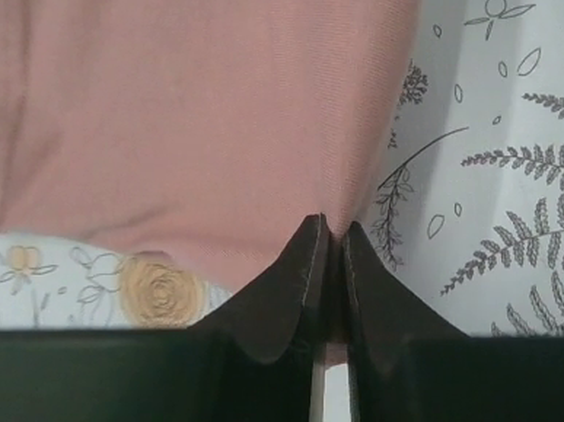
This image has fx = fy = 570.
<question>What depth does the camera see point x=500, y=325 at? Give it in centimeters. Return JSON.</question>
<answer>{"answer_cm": 18.0}</answer>
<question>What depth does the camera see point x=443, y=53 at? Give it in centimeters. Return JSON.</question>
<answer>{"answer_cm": 17.6}</answer>
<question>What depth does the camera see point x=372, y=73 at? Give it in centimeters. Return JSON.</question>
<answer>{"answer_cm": 15.6}</answer>
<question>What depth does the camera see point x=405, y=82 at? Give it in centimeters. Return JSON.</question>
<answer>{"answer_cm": 18.2}</answer>
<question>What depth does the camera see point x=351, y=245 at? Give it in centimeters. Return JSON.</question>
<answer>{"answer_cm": 12.1}</answer>
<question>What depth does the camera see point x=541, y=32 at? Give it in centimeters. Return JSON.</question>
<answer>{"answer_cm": 16.4}</answer>
